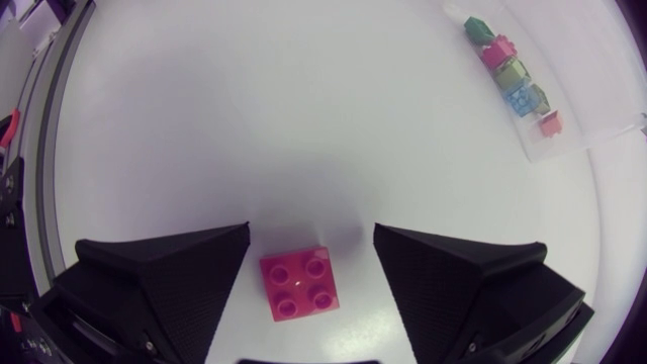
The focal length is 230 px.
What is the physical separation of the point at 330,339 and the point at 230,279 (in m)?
0.07

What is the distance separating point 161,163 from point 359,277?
0.13 metres

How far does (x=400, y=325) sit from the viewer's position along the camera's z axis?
0.362 feet

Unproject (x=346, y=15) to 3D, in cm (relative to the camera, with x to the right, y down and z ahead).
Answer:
(2.8, -13.8, 17.1)

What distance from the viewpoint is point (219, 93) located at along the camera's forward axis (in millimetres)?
132

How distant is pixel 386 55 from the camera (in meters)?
0.16

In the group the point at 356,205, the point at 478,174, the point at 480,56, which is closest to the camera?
the point at 356,205

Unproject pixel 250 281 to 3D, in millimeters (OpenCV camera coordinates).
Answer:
(-33, 58, 107)

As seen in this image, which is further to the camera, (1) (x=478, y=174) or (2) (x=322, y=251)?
(1) (x=478, y=174)

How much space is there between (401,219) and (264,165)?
86 mm

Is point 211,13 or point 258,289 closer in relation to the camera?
point 258,289

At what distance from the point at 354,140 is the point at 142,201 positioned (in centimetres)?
13.5

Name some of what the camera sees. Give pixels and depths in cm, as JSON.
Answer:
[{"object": "pink-red duplo brick", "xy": [300, 283], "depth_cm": 9.4}]

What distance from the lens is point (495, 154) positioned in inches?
6.18

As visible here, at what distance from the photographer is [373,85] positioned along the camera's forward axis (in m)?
0.15

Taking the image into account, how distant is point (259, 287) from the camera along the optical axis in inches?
4.21

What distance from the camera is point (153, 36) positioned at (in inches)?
5.46

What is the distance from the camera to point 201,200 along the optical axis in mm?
114
